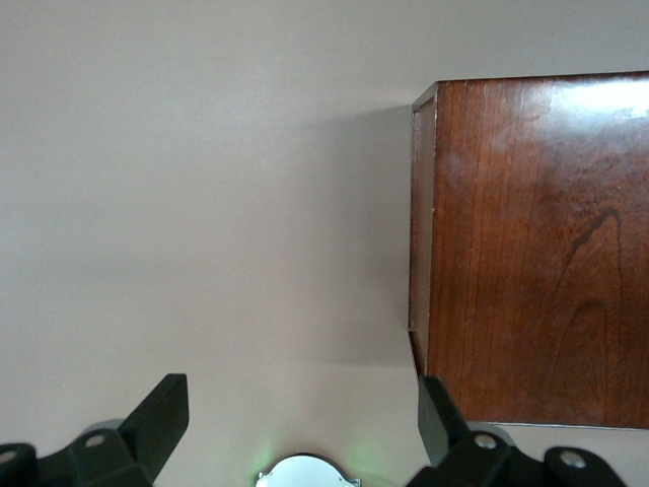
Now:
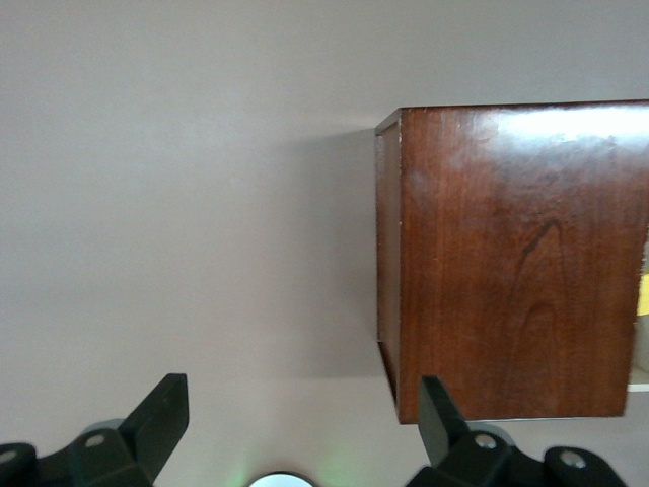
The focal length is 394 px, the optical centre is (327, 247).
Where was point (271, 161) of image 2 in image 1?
[301, 140]
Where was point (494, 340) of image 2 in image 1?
[533, 340]
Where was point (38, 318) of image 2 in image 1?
[77, 292]
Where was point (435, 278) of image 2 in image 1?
[470, 270]
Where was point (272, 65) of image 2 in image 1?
[303, 37]
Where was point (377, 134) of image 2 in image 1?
[414, 111]
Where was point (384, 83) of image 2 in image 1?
[424, 55]
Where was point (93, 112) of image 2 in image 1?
[125, 89]
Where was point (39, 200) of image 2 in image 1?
[76, 178]
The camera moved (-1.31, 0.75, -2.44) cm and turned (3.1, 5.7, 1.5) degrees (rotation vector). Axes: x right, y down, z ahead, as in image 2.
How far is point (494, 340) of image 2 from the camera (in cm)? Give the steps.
Match in image 1: (533, 340)
Lens distortion: small
With the camera's turn undone = (533, 340) rotated by (-3.1, -5.7, -1.5) degrees = (490, 353)
Parallax in y = 353 - 340 = 13 px
Pixels from centre = 353 - 247 = 106 px
Depth = (focal length × move down - pixels from centre × move ahead) / parallax = (394 × 0.75 - 106 × (-2.44)) / 13 = (295.5 - (-258.64)) / 13 = 554.14 / 13 = 42.6 cm
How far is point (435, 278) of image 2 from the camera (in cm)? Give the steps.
Match in image 1: (470, 270)
Lens distortion: small
With the camera's turn undone = (470, 270) rotated by (-3.1, -5.7, -1.5) degrees = (428, 287)
Parallax in y = 287 - 278 = 9 px, too small to triangulate
Estimated depth ≈ 41.1 cm
